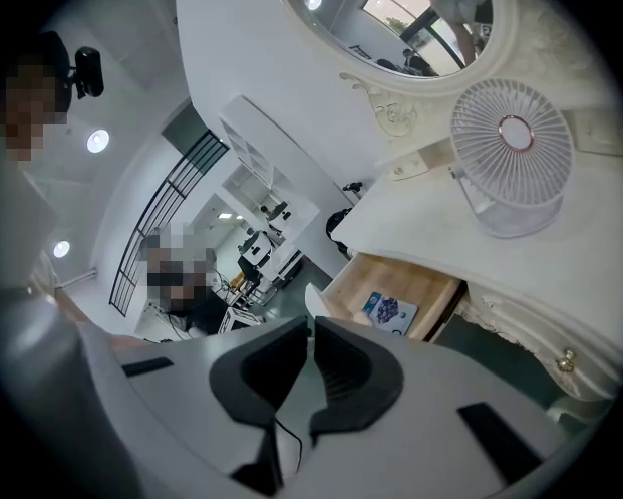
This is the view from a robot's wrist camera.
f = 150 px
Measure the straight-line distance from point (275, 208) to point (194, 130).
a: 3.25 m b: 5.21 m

a

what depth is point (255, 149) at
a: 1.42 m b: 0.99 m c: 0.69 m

b

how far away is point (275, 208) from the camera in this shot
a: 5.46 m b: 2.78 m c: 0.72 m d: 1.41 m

b

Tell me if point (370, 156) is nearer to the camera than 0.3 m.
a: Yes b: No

b

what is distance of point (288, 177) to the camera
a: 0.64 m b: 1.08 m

b

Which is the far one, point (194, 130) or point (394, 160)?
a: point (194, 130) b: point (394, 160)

a

